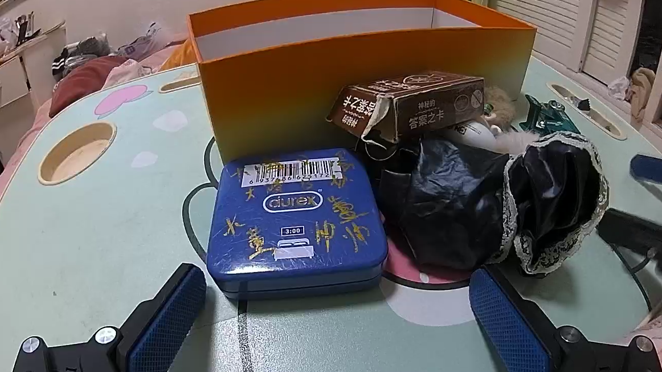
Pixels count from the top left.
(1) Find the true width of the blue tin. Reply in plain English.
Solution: Just about 6.2 cm.
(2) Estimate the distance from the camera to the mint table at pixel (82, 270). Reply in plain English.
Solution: It's 11.0 cm away.
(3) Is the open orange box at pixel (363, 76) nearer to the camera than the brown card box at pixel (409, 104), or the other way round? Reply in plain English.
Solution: It's the brown card box.
